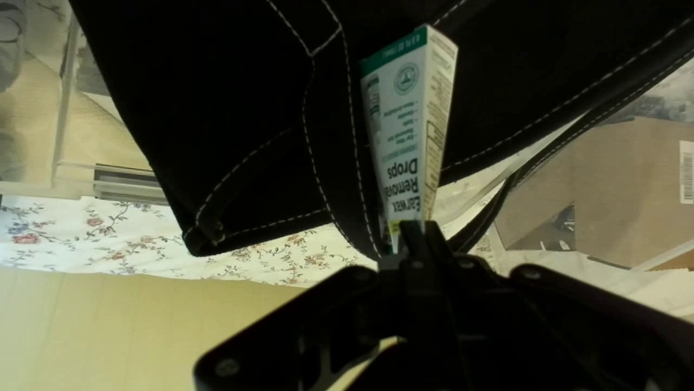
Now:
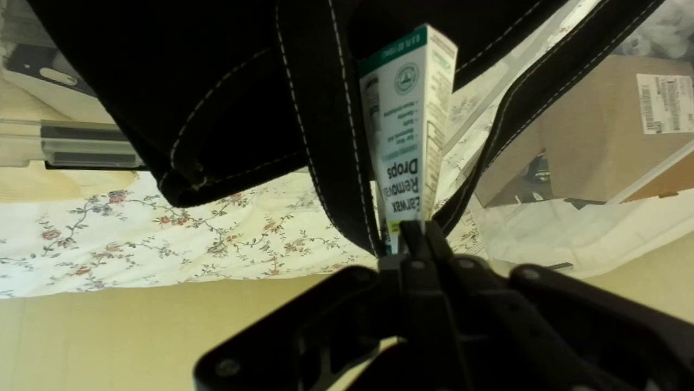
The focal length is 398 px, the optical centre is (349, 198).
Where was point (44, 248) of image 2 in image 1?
[87, 233]
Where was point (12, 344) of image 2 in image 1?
[48, 312]
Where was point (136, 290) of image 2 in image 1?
[163, 278]
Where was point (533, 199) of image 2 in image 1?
[559, 247]
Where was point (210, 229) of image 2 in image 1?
hidden
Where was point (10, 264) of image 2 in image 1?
[56, 242]
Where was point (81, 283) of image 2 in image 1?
[115, 267]
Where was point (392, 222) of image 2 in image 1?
moved
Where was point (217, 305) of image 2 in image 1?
[235, 303]
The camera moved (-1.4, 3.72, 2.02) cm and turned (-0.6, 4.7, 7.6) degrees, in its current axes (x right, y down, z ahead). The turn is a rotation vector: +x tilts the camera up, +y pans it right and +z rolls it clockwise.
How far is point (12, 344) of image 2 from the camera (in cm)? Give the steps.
In image 1: (48, 312)
Lens distortion: small
Without the rotation = (48, 312) rotated by (0.6, -4.7, -7.6) degrees = (14, 359)
Shift in y = 359 − 344 = 15 px
Pixels from centre = 359 − 198 = 161 px
Depth = (focal length × move down − pixels from centre × move ahead) ÷ shift = (398 × 3.72 − 161 × 2.02) ÷ 15 = (1480.56 − 325.22) ÷ 15 = 1155.34 ÷ 15 = 77.0 cm
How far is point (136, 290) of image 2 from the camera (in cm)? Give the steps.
In image 1: (163, 278)
Lens distortion: small
Without the rotation = (163, 278) rotated by (0.6, -4.7, -7.6) degrees = (135, 304)
Shift in y = 304 − 290 = 14 px
Pixels from centre = 304 − 198 = 106 px
Depth = (focal length × move down − pixels from centre × move ahead) ÷ shift = (398 × 3.72 − 106 × 2.02) ÷ 14 = (1480.56 − 214.12) ÷ 14 = 1266.44 ÷ 14 = 90.5 cm
